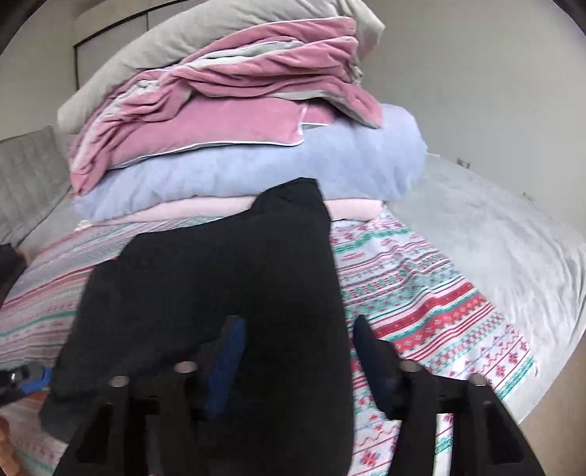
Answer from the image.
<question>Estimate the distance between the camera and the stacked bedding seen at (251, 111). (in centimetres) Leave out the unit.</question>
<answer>34.0</answer>
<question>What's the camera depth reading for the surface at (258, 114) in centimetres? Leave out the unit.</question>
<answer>33.9</answer>
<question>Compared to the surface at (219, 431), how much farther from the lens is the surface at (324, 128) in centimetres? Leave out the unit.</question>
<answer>24.3</answer>
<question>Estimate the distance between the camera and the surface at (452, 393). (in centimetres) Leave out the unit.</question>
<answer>5.5</answer>
